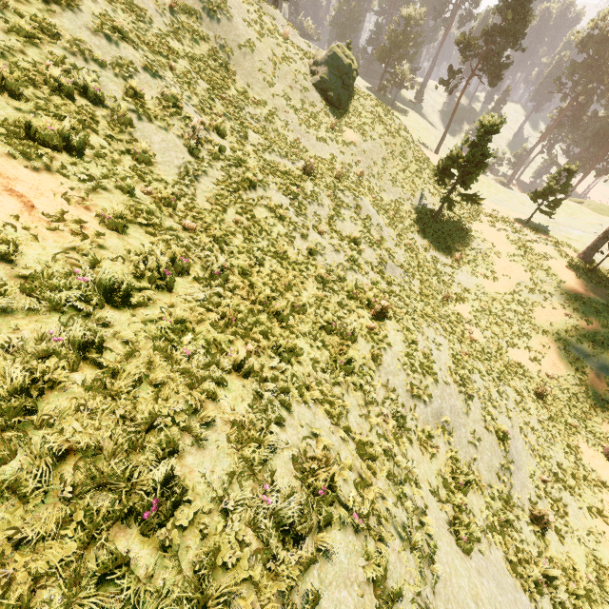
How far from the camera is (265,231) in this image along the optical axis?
1028 cm

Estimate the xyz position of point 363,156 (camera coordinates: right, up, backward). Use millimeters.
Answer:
(4919, 12240, -25188)

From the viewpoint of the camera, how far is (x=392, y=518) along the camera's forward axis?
4.98m

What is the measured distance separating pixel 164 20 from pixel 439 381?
66.8 feet

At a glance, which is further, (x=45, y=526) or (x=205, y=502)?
(x=205, y=502)

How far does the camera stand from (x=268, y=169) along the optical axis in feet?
42.1

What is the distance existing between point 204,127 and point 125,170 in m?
5.24

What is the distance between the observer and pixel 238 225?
9.68 metres

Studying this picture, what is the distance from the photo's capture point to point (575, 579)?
9.78 m

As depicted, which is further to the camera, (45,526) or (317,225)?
(317,225)

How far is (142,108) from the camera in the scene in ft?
30.1

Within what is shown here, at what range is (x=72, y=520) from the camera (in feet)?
7.47

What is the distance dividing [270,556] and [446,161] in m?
28.2

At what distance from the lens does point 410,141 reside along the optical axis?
30.7m

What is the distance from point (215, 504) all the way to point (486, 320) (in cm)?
2190

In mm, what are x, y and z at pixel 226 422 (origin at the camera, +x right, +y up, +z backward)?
(-977, -1481, -3838)

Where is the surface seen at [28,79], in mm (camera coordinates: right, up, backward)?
(-6238, 5078, -6871)

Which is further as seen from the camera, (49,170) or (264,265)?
(264,265)

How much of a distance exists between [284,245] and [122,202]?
16.0 feet

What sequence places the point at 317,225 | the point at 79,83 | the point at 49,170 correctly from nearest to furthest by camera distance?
1. the point at 49,170
2. the point at 79,83
3. the point at 317,225

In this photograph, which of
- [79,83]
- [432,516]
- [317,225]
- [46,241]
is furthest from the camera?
[317,225]

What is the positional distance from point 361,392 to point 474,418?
6.10 meters

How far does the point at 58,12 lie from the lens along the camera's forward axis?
28.3 feet
